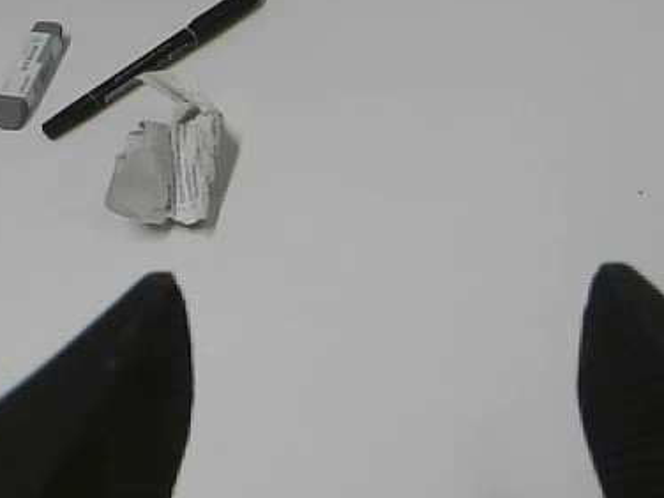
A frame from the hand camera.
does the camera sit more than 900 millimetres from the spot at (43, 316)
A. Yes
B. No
B. No
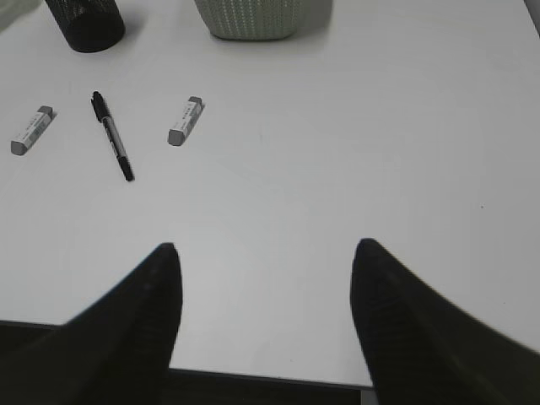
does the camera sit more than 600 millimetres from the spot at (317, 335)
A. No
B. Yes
A. No
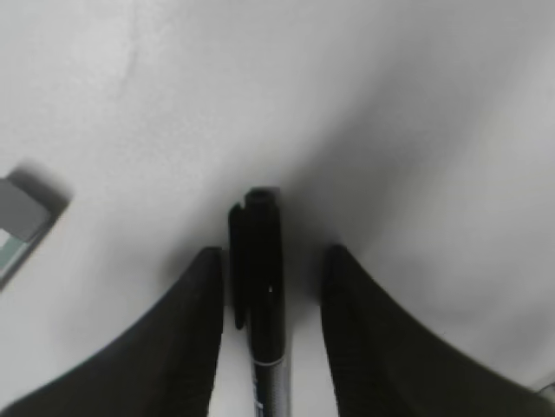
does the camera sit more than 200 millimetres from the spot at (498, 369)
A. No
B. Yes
A. No
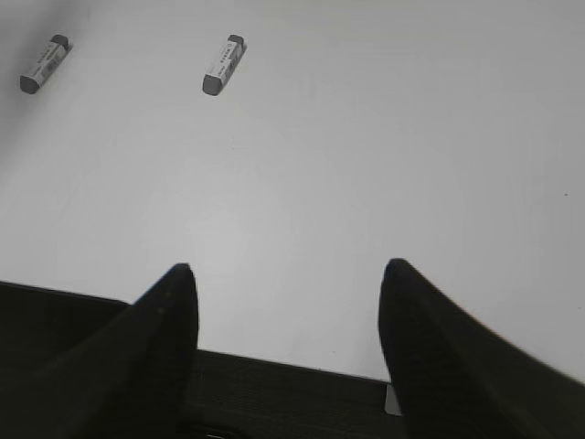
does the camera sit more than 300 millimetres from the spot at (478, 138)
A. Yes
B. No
A. Yes
